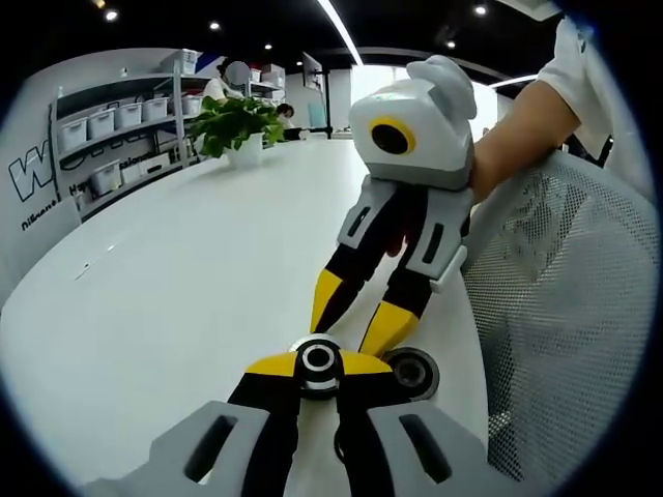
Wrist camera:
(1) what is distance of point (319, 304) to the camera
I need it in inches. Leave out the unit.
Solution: 6.0
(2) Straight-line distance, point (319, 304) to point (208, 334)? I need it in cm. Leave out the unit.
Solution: 9.8
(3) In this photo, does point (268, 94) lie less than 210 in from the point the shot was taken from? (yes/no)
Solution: yes
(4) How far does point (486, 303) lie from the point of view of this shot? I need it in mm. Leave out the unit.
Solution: 189
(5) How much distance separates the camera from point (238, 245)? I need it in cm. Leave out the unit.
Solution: 27.1
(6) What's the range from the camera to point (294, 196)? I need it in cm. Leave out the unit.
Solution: 42.9
